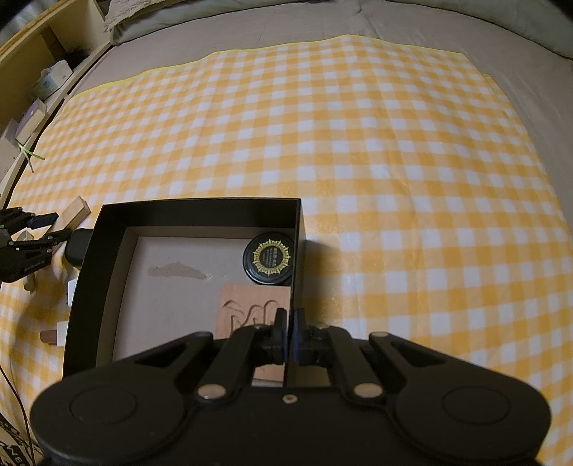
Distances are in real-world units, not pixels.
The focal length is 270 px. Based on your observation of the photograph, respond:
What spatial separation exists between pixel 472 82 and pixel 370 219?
14.54 inches

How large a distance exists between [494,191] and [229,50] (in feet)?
1.705

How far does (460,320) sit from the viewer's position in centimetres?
20.1

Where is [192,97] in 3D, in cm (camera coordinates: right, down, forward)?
(-16.8, -25.4, 37.5)

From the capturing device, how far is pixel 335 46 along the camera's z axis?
1.224ft

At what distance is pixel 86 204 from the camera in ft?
1.001

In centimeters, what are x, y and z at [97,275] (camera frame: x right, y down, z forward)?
(-19.3, 2.7, 21.2)

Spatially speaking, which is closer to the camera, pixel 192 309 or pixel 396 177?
pixel 192 309

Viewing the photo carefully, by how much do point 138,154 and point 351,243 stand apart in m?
0.335

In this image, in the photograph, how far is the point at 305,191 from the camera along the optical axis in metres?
0.270

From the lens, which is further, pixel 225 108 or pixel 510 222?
pixel 225 108

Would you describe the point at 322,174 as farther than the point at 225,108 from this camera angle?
No

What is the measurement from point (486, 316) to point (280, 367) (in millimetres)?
194

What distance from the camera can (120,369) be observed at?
0.178ft

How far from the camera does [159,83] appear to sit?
16.22 inches

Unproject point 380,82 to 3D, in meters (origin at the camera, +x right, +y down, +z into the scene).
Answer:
(0.130, -0.245, 0.324)

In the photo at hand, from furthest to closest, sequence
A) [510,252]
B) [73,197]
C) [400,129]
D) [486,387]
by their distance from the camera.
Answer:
[73,197] → [400,129] → [510,252] → [486,387]

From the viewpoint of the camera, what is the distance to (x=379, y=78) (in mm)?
327

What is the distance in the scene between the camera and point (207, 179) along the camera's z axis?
299 mm

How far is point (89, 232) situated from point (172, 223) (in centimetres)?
13.1

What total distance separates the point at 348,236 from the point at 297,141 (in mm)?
137

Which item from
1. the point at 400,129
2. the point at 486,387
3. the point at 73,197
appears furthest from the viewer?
the point at 73,197

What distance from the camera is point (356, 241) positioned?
0.242m
